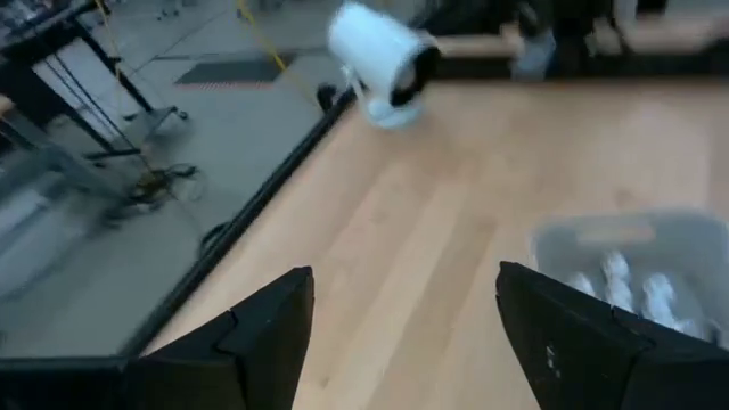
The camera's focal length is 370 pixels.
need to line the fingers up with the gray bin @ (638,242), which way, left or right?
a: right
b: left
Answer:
a
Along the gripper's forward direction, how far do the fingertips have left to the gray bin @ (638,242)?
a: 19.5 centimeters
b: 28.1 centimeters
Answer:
a
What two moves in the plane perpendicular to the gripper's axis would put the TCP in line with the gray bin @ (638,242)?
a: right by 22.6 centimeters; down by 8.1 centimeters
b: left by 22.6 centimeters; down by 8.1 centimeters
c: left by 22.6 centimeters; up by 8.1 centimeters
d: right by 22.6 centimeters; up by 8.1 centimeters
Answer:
a
